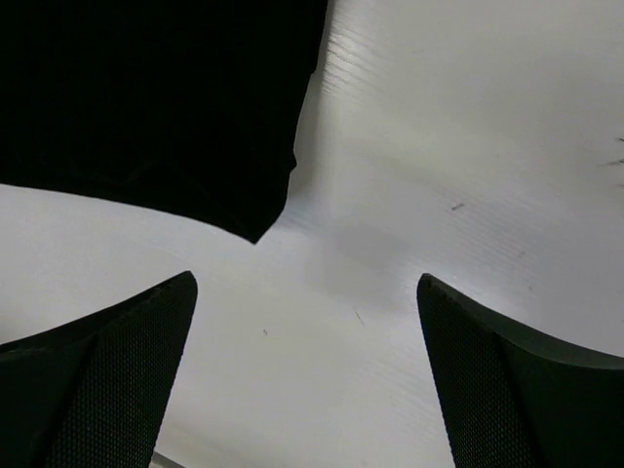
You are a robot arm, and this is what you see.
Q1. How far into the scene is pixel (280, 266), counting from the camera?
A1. ~25.9 cm

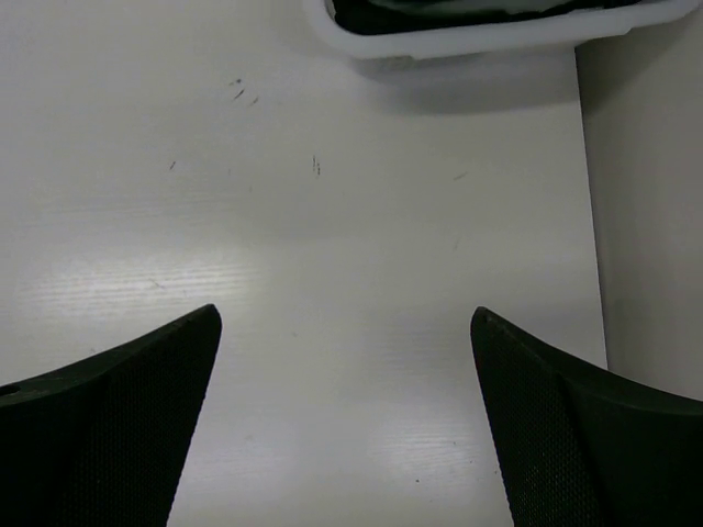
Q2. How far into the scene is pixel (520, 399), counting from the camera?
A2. ~10.2 cm

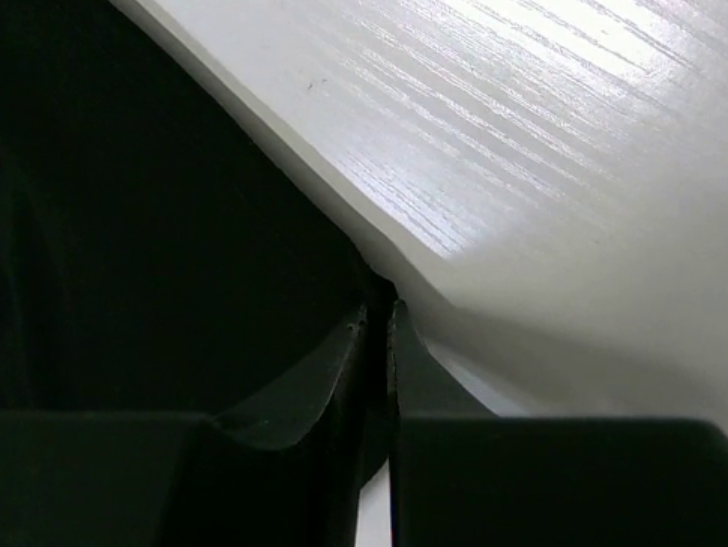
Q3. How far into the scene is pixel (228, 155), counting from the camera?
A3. ~17.0 cm

